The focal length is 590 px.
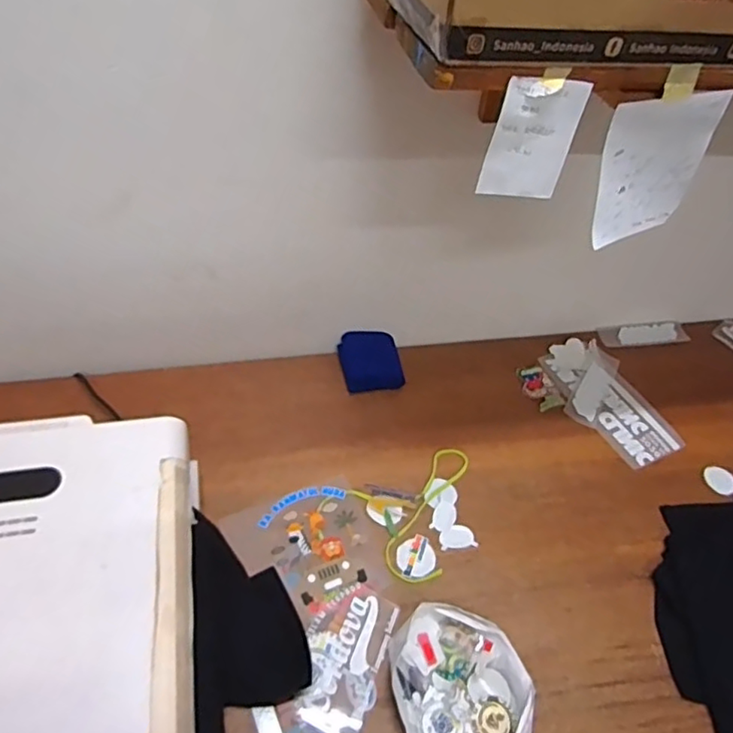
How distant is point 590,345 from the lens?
121.9 cm

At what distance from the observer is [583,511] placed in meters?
0.96

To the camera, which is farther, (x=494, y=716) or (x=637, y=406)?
(x=637, y=406)

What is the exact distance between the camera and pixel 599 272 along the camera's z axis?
117.2cm

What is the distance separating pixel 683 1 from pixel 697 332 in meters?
0.98

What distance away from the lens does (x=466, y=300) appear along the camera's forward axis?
1144mm

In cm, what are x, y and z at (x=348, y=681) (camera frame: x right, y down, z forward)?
(-2.3, 40.8, 77.0)

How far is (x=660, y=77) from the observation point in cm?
51.1

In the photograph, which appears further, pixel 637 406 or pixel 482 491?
pixel 637 406

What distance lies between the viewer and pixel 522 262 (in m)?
1.12

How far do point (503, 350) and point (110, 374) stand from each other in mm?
756

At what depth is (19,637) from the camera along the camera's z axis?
628 mm

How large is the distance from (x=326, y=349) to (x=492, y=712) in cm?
66.2

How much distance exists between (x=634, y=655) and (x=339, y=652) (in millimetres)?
412

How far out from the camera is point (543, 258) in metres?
1.12

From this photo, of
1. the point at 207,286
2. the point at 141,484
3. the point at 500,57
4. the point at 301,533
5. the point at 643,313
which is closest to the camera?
the point at 500,57

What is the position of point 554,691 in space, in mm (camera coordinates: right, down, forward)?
(249, 430, 785)

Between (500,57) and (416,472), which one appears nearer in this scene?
(500,57)

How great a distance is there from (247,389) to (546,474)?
55.0 cm

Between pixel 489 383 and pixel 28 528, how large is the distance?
0.79 meters

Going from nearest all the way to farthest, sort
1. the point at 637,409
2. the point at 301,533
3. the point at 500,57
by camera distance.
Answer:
the point at 500,57 < the point at 301,533 < the point at 637,409

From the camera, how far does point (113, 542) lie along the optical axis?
0.69 metres

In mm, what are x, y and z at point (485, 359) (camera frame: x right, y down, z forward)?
(237, -14, 1178)
